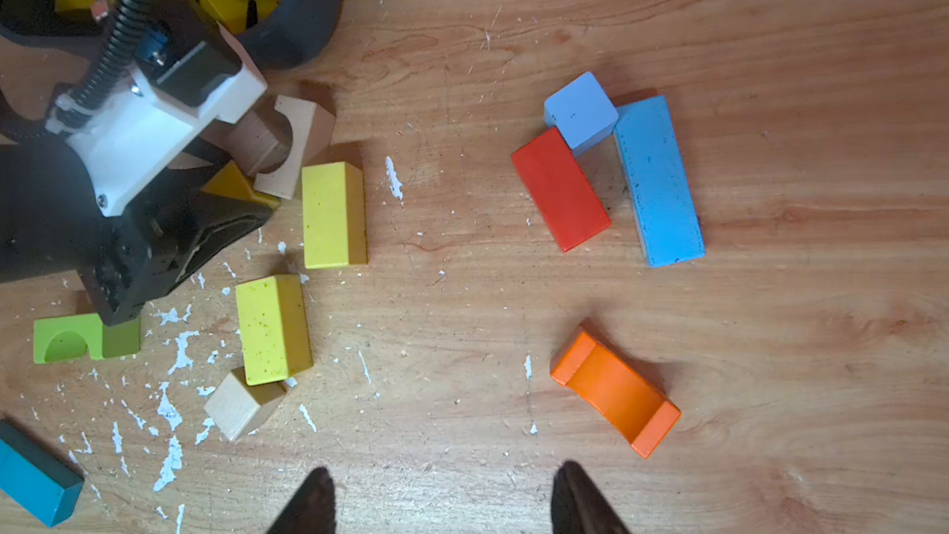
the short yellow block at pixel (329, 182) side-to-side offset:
left: 3.0 inches
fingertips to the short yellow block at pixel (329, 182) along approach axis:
7.8 inches
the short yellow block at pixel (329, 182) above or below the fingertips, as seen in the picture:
above
